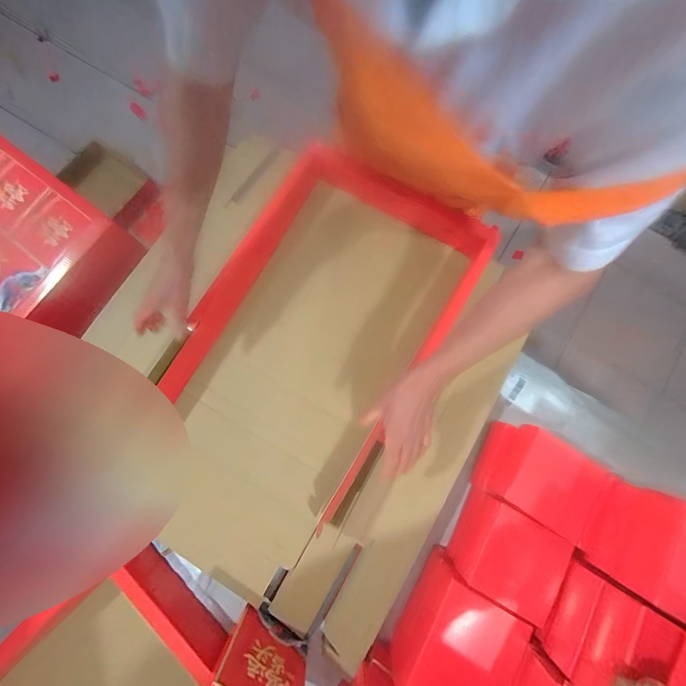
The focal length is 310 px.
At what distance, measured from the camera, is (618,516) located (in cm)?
43.2

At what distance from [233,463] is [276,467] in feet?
0.281

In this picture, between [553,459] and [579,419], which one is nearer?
[553,459]

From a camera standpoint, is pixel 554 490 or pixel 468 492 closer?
pixel 554 490

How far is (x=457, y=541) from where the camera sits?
0.504 metres

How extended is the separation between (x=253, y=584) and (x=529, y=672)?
41.5 centimetres

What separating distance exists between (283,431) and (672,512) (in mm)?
544

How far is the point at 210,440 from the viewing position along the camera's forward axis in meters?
0.566

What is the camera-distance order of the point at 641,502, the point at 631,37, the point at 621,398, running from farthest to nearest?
the point at 621,398 → the point at 641,502 → the point at 631,37

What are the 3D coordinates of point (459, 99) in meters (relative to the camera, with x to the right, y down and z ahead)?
(0.086, -0.180, 0.228)

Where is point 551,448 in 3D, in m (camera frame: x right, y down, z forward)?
(0.316, 0.160, 0.469)

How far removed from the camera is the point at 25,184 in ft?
2.091

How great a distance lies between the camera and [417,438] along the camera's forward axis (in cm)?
41.1

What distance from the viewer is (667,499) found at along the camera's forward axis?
38.1 centimetres

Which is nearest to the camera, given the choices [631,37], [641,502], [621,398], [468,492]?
[631,37]

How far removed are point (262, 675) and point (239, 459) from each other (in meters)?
0.294

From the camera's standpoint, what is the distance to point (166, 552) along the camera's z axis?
0.527 metres

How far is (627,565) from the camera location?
1.267 ft

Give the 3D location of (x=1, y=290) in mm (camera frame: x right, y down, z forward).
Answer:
(-647, -100, 586)

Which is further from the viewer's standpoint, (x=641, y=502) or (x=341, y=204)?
(x=341, y=204)

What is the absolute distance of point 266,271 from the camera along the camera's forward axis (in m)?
0.601

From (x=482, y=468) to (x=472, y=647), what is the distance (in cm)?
23.9

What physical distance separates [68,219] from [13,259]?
15.0cm
